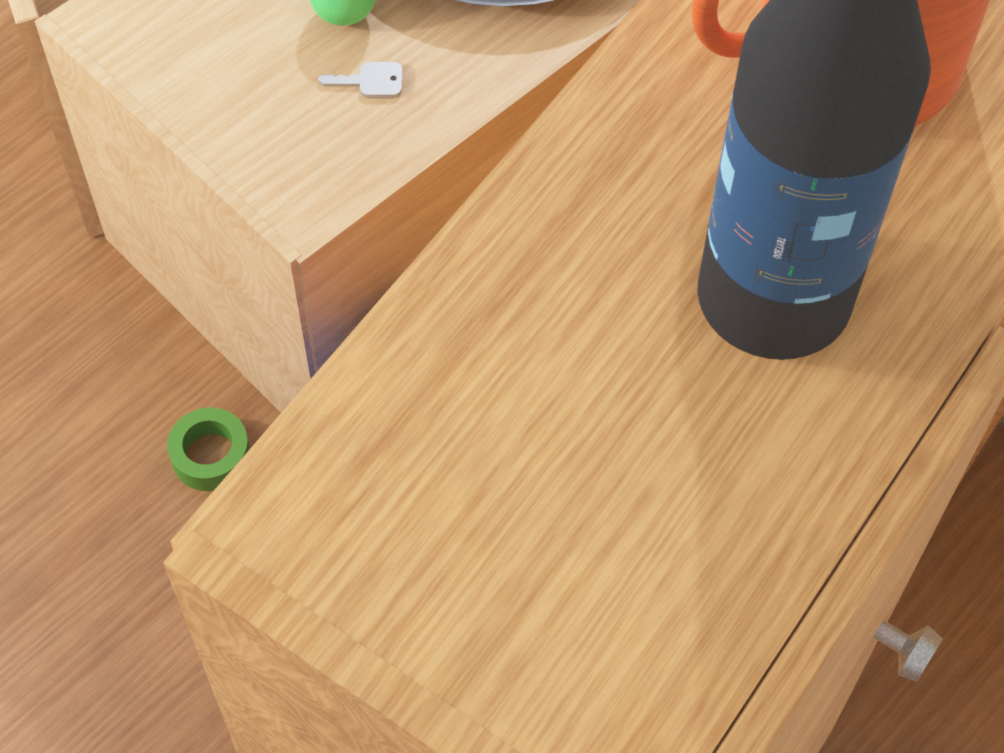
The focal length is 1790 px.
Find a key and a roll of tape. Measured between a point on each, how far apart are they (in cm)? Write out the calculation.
Key: at (371, 80), depth ≈ 103.2 cm
Roll of tape: at (197, 429), depth ≈ 116.8 cm
Offset in the image plane ≈ 23.9 cm
Depth offset = 116.8 - 103.2 = 13.6 cm
Distance = √(offset in the image plane² + depth offset²) = √(23.9² + 13.6²) = 27.5 cm
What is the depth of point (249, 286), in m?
1.060
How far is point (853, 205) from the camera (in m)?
0.590
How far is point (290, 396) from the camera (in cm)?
114.3
